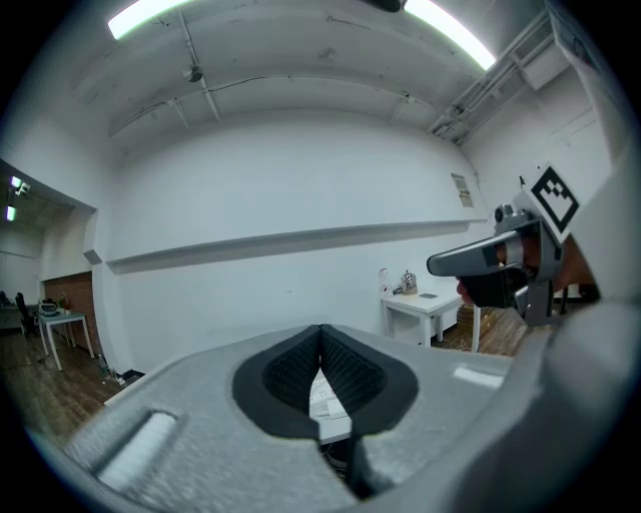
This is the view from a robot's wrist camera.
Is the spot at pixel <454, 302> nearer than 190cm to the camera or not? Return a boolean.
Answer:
True
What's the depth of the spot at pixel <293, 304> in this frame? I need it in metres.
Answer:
1.287m.
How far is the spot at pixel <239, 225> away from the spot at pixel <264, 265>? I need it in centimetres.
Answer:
40.2cm.
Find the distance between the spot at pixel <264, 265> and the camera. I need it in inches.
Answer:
51.3in.
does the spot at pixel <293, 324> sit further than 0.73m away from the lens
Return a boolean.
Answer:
True
